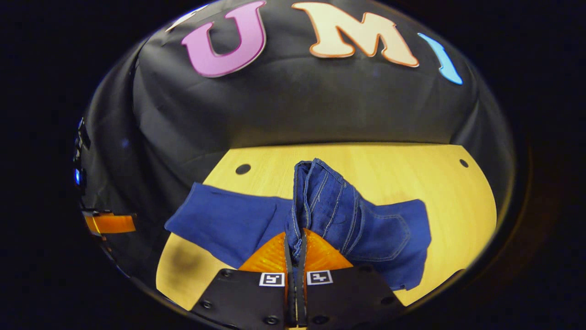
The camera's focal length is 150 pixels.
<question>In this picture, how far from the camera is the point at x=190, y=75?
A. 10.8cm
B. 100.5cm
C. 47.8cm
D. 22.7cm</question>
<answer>D</answer>
